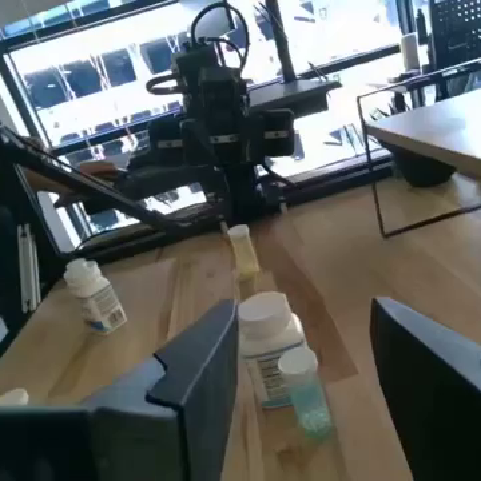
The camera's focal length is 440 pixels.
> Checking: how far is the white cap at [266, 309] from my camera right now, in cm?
31.9
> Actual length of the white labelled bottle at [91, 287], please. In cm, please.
9.3
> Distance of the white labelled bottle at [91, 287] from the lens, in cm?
50.2
